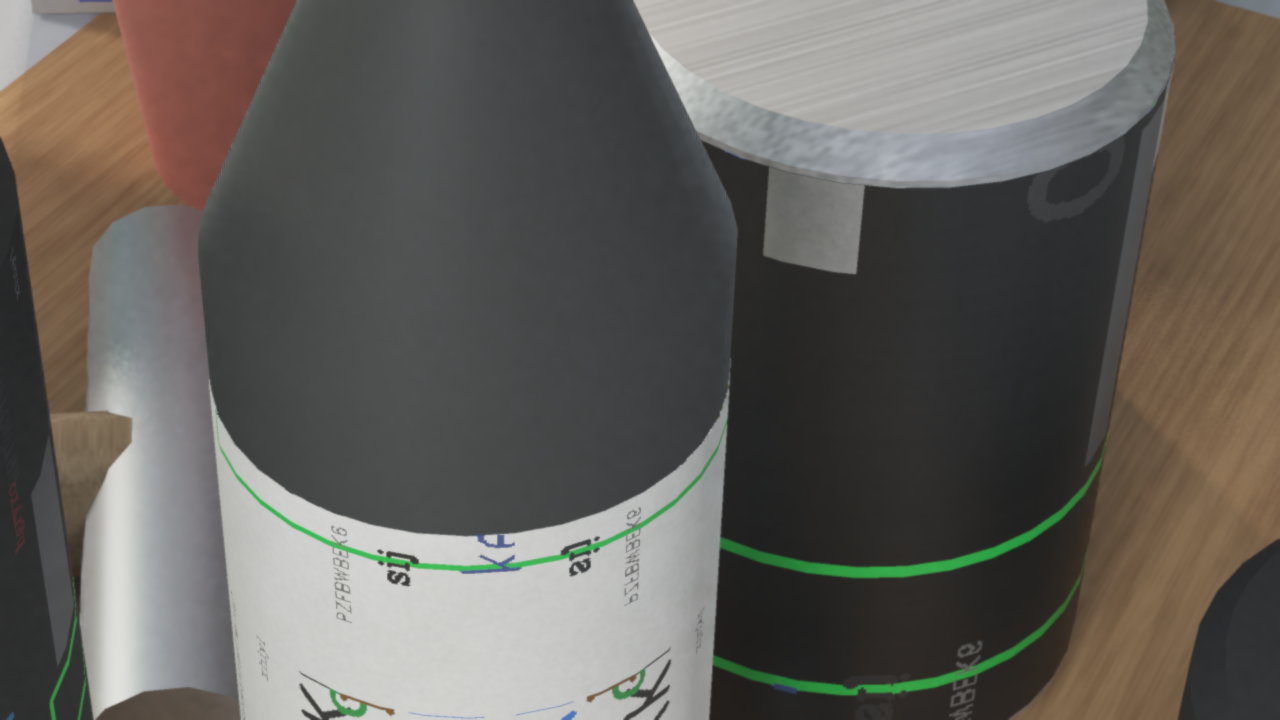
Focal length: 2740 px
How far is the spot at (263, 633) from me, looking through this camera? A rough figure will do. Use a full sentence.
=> The camera's distance to the spot at (263, 633) comes out to 12 inches.
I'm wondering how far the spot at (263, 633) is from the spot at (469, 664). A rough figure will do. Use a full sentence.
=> Measured point to point, the spot at (469, 664) and the spot at (263, 633) are 1 inch apart.
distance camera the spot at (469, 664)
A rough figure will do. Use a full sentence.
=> Looking through the camera, the spot at (469, 664) is about 11 inches away.
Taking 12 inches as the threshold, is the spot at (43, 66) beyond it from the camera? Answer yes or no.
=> Yes.
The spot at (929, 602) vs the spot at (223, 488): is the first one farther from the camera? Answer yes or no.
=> Yes.
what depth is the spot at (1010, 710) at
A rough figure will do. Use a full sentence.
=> In camera coordinates, the spot at (1010, 710) has a depth of 16 inches.
